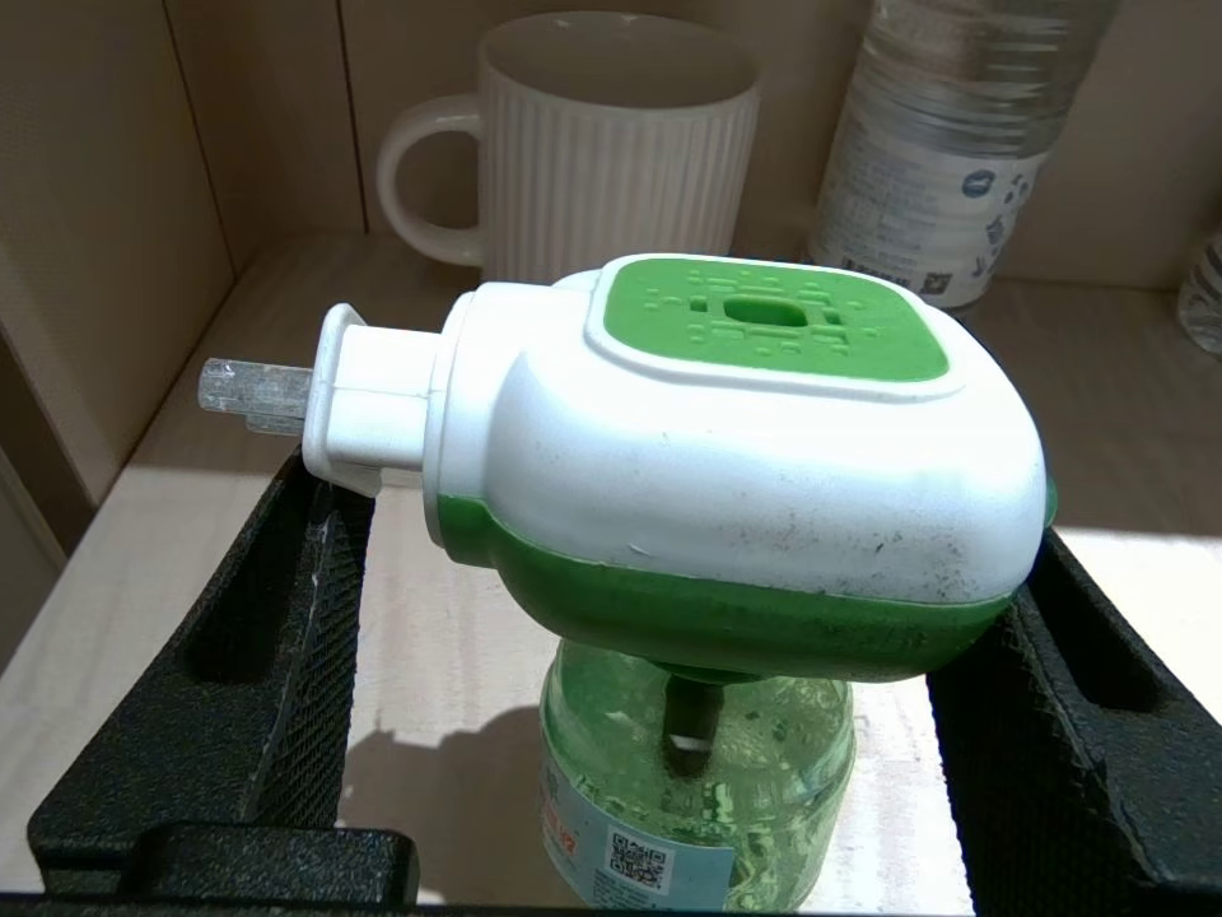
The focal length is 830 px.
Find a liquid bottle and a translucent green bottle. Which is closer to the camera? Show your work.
Liquid bottle: pixel (973, 65), depth ≈ 24.1 cm
Translucent green bottle: pixel (696, 768), depth ≈ 9.4 cm
Comparison: 9.4 < 24.1
Answer: translucent green bottle
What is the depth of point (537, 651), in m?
0.217
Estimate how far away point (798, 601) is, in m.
0.064
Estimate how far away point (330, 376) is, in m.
0.075
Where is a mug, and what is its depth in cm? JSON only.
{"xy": [605, 116], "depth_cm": 23.4}
